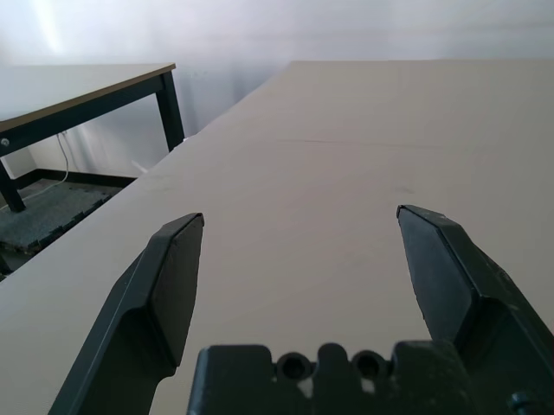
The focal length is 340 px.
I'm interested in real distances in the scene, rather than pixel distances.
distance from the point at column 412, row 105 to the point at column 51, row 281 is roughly 547 mm
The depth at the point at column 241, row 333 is 204 mm.
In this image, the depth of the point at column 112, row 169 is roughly 2157 mm.
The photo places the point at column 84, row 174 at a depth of 2247 mm.
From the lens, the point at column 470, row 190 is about 320 mm away.
